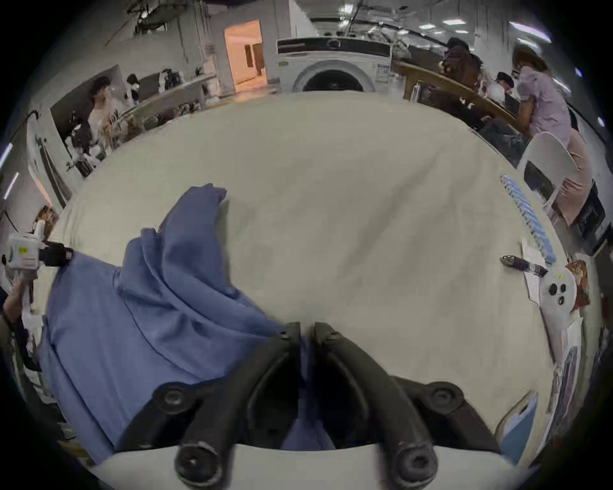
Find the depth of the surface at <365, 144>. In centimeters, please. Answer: I'd estimate 22.0 centimeters.
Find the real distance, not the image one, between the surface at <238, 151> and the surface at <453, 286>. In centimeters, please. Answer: Roughly 29.6 centimeters.
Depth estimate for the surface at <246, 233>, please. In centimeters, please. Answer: Maybe 14.3 centimeters.
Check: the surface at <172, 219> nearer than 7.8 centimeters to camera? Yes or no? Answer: No
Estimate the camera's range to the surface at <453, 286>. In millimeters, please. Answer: 105 millimeters.
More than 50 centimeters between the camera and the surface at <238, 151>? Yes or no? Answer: No
